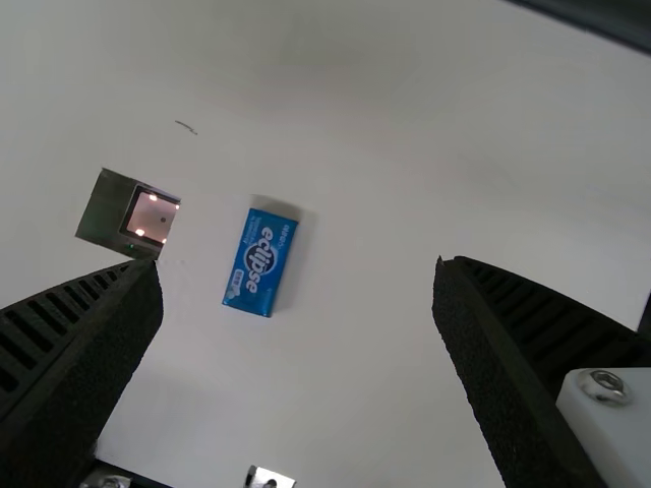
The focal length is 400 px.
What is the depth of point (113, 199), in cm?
32.5
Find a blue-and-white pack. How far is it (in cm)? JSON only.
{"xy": [268, 234], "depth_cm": 30.3}
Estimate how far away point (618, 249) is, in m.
0.328
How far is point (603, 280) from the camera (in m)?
0.327
